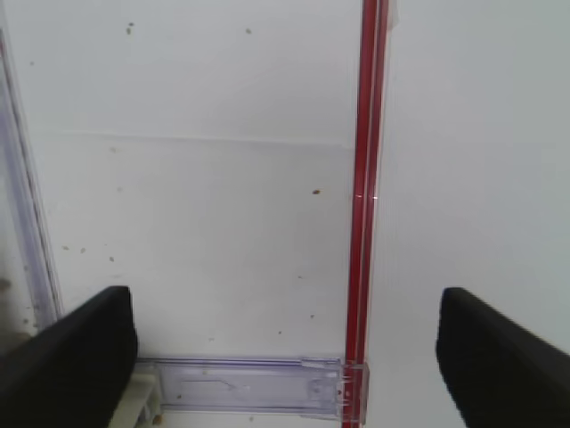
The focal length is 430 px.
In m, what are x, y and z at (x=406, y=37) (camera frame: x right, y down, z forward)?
(0.050, -0.068, 0.184)

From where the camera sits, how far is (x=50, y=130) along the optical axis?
202 mm

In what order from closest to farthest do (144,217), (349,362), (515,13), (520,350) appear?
1. (520,350)
2. (515,13)
3. (144,217)
4. (349,362)

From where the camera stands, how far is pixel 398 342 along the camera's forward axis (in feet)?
0.77

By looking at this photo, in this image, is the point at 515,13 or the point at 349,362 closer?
the point at 515,13

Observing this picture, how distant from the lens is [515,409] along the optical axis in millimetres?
83

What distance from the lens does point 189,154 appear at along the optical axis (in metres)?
0.20

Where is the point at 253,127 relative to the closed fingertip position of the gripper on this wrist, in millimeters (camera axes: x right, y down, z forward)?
(-15, -66, 79)

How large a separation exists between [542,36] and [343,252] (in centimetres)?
12.8

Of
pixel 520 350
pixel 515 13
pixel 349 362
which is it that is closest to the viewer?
pixel 520 350

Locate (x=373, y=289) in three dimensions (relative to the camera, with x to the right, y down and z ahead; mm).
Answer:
(44, 46, 225)

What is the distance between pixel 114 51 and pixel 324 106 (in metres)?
0.09

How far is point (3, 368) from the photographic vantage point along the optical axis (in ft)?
0.25

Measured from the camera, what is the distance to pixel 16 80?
0.20 metres

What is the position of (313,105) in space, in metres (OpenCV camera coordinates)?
(0.012, -0.042, 0.194)

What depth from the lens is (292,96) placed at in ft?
0.64

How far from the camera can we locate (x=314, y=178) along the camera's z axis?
0.675ft

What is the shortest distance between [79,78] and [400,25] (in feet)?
0.46

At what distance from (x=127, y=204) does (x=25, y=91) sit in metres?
0.07

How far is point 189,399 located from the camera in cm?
25.2

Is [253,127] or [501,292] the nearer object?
[253,127]

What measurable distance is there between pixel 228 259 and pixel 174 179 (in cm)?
4.8

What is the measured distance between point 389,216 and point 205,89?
0.10 meters

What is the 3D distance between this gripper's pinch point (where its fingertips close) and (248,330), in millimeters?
123

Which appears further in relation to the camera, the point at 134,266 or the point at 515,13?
the point at 134,266

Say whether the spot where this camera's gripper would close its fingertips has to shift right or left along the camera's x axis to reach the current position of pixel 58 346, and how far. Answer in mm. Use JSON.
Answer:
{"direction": "left", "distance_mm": 44}

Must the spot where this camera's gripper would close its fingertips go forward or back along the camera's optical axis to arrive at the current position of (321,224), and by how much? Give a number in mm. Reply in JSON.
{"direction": "forward", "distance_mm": 94}
